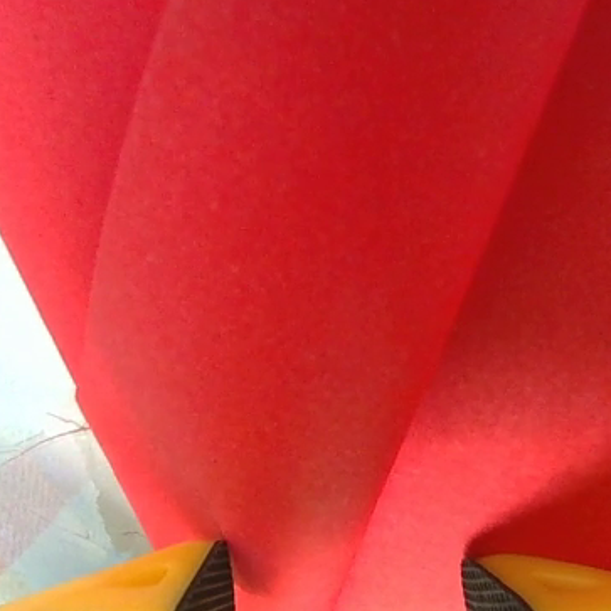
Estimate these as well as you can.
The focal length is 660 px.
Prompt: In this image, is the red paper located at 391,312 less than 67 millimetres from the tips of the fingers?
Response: Yes.

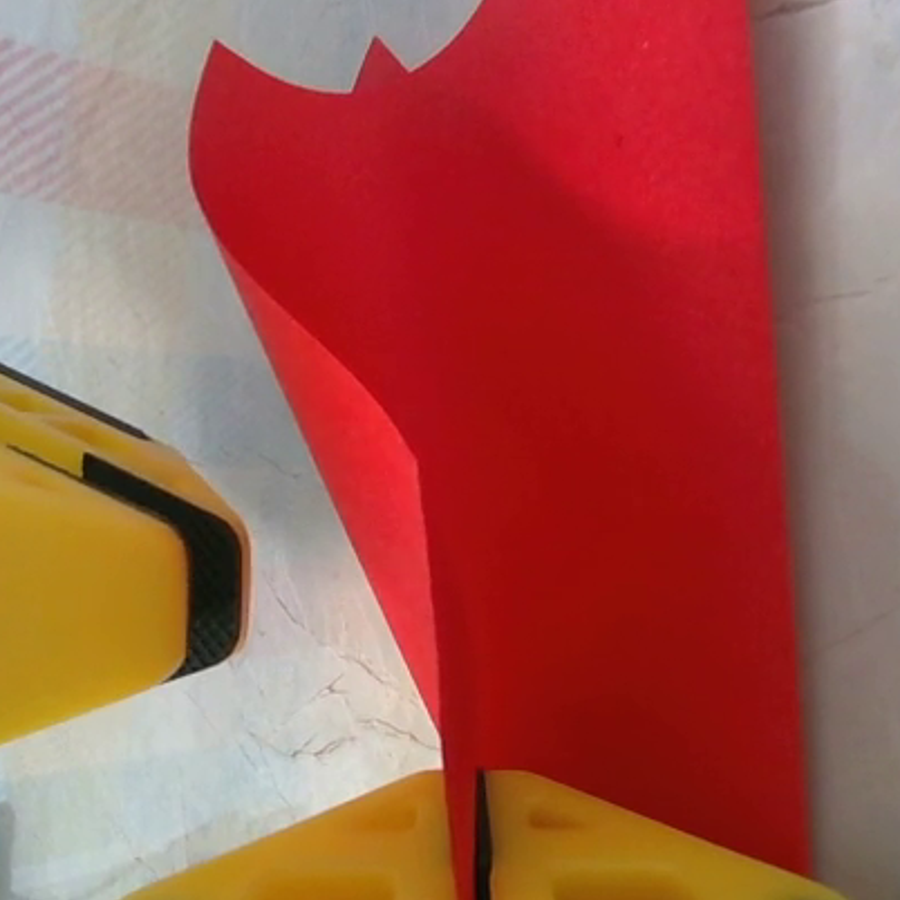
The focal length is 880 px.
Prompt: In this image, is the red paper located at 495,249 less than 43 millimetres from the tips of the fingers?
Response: No.

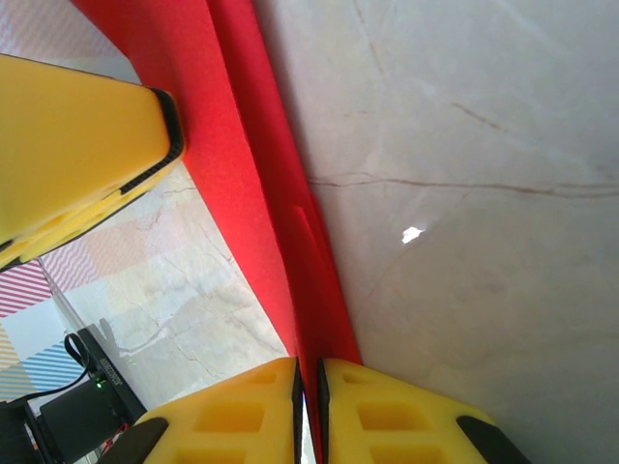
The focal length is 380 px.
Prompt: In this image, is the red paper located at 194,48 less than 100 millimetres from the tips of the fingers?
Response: Yes.

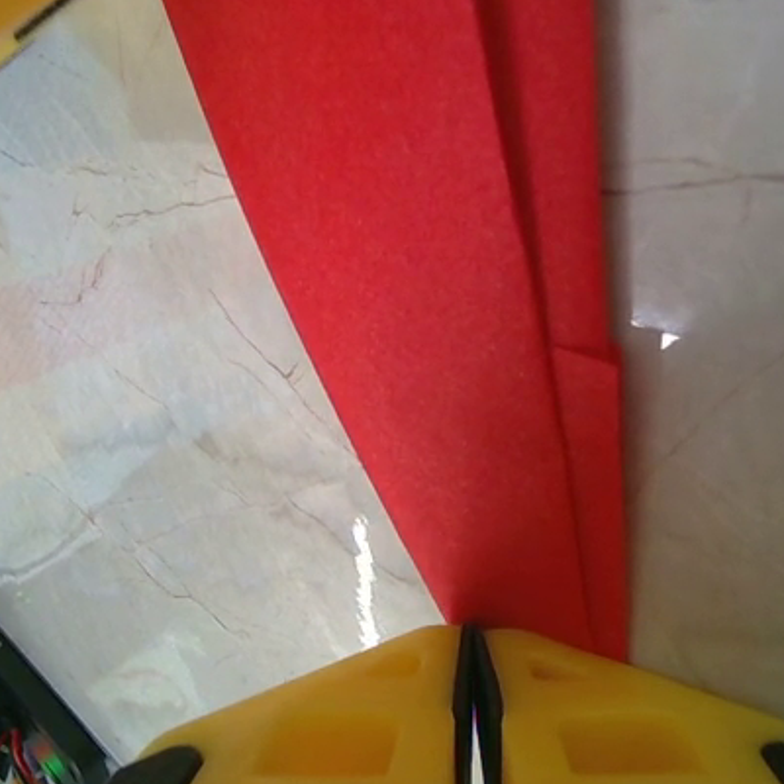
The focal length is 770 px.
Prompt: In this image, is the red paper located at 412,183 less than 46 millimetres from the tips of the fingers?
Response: No.

